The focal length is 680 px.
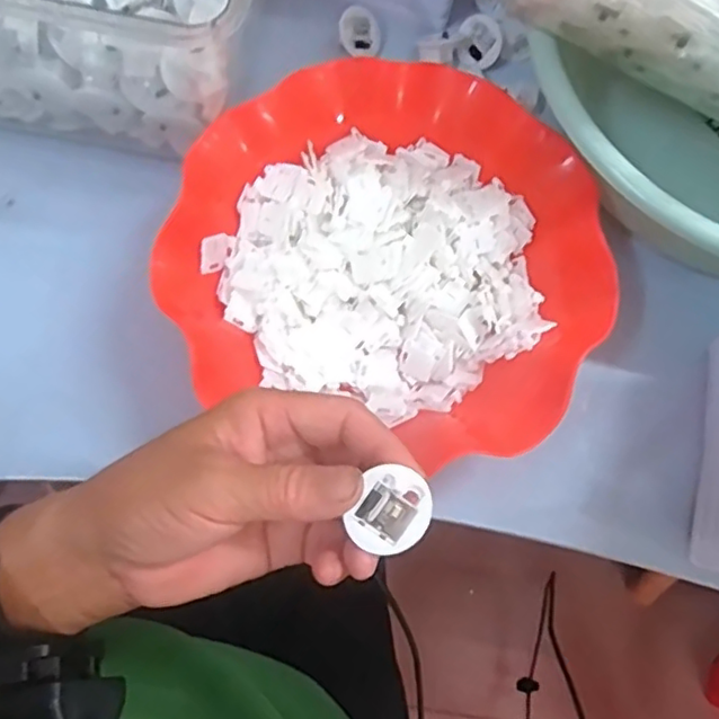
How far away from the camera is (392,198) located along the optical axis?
38.0 centimetres

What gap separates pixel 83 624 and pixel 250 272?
187 mm

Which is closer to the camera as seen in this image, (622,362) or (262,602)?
(622,362)

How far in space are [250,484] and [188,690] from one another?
0.625 feet

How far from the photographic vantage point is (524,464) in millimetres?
382

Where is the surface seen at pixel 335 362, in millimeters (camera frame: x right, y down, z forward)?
(-13, 2, 377)

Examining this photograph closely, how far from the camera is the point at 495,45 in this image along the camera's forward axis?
44.2 centimetres

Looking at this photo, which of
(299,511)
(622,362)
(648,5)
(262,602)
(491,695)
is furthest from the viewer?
(491,695)

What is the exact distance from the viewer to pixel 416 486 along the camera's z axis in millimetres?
248

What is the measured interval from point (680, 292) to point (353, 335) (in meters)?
0.202

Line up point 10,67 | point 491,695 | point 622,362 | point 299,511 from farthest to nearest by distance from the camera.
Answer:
point 491,695, point 622,362, point 10,67, point 299,511

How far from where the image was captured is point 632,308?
40.6 cm

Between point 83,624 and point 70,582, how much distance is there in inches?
0.92

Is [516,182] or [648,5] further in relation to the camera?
[516,182]

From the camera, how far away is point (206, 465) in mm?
240

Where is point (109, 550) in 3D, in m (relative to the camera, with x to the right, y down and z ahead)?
(-0.090, 0.069, 0.245)

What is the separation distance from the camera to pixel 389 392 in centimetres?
37.0

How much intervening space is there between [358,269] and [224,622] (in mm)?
322

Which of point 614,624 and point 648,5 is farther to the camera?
point 614,624

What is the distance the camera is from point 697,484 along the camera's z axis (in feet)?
1.201

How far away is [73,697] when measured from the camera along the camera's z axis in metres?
0.252

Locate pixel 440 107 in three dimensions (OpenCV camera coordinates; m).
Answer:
(0.045, -0.142, 0.381)

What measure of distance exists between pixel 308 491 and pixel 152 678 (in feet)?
0.657
